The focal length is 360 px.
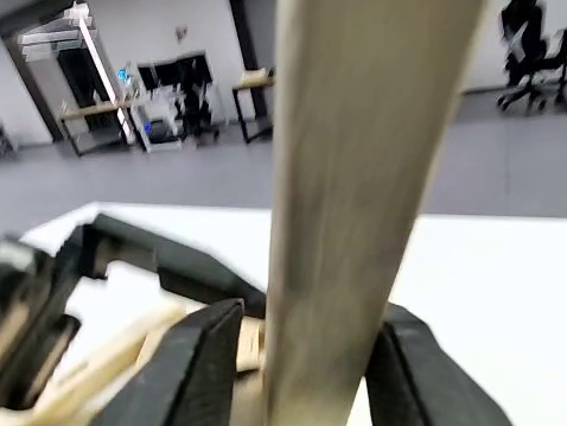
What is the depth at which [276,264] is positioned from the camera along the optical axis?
0.214ft

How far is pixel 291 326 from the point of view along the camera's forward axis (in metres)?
0.069

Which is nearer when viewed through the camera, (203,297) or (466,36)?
(466,36)

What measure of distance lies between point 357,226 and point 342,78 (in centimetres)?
2.3

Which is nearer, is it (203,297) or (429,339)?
(429,339)

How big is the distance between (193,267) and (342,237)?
0.299ft

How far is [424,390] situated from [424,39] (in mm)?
54

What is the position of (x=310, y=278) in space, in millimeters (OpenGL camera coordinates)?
(5, -12, -65)

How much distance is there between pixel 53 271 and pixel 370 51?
14.2 centimetres

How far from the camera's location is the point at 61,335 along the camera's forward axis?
150 mm

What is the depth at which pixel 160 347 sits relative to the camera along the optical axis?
0.239 feet

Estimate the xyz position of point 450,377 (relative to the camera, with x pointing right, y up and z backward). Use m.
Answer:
(0.030, -0.029, -0.059)

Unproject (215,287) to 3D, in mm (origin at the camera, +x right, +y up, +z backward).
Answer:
(-26, -29, -138)

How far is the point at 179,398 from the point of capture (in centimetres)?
5.9

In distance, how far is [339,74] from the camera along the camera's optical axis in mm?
52

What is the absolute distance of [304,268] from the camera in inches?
2.52

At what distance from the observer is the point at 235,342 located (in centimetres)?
9.1

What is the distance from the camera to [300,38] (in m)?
0.050

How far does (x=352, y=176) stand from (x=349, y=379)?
48mm

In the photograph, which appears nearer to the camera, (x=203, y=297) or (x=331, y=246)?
(x=331, y=246)
